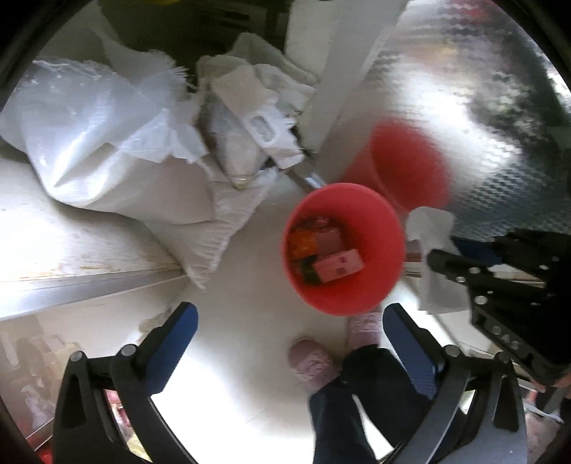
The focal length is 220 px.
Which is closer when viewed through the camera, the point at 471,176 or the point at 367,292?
the point at 471,176

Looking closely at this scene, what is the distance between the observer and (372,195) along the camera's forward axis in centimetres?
35.5

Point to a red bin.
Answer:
(343, 250)

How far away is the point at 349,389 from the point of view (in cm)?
44.8

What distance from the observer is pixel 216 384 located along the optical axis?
533 mm

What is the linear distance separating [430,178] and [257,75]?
272mm

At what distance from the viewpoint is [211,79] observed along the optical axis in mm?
209

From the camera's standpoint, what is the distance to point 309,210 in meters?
0.441

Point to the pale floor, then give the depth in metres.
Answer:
(250,250), 0.570 metres

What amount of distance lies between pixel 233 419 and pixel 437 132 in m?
0.877

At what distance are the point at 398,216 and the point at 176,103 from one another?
0.399 meters

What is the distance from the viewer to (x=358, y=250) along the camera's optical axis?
501 mm

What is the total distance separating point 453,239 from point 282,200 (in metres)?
0.488

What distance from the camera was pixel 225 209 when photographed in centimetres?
42.1

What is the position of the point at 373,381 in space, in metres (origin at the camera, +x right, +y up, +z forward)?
(0.197, -0.333, 0.405)

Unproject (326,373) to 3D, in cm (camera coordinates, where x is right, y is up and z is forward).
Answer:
(10.2, -36.6, 50.5)

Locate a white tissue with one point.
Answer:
(432, 228)

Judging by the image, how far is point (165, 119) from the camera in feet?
0.498

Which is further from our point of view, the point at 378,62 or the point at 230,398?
the point at 230,398

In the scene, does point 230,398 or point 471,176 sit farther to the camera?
point 230,398
